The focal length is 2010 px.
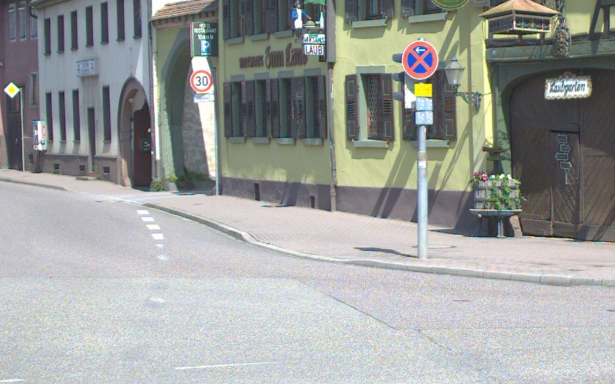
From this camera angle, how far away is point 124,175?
63.3 m

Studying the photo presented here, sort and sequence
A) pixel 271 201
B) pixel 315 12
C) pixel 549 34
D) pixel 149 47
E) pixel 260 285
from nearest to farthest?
pixel 260 285, pixel 549 34, pixel 315 12, pixel 271 201, pixel 149 47

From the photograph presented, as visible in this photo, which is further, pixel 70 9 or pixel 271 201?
pixel 70 9

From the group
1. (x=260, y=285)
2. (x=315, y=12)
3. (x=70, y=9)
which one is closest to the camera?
(x=260, y=285)

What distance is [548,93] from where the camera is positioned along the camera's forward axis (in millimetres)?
37900

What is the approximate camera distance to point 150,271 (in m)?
30.0

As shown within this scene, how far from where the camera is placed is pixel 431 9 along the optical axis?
40.4m

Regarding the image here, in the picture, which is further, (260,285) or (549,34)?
(549,34)

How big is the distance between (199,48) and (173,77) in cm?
247

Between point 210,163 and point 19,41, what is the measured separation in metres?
24.7

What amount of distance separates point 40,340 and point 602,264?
44.8 ft

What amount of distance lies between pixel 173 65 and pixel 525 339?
39.0 metres

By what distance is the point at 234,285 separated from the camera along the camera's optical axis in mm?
27127

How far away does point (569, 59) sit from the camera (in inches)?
1425

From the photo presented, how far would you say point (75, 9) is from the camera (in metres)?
69.7

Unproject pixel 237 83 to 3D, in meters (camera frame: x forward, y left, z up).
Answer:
(52.49, 1.82, 2.80)

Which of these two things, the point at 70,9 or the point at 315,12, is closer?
the point at 315,12

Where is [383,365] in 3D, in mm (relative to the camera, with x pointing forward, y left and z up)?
(16999, -641, -1464)

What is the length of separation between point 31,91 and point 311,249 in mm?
42615

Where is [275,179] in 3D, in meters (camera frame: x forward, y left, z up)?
(49.69, 0.79, 0.31)

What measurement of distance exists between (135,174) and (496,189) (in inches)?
1045

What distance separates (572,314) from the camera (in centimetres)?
2252

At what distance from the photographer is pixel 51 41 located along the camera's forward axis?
246ft
